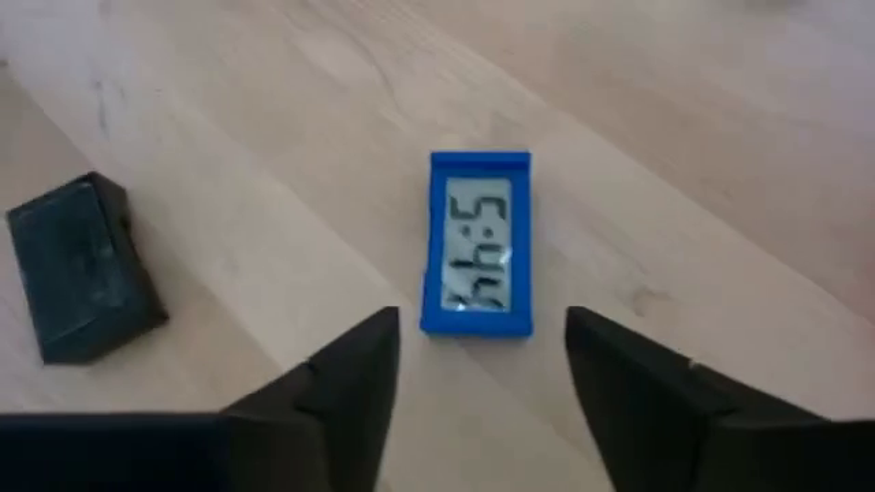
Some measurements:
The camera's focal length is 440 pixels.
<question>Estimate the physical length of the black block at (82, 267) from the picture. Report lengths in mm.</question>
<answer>63 mm</answer>
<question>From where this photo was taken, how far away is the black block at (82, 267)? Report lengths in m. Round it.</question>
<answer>0.15 m</answer>
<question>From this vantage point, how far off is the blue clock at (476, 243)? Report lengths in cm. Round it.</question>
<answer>14 cm</answer>
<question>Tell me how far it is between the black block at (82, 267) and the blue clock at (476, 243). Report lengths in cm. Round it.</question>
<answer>13 cm</answer>
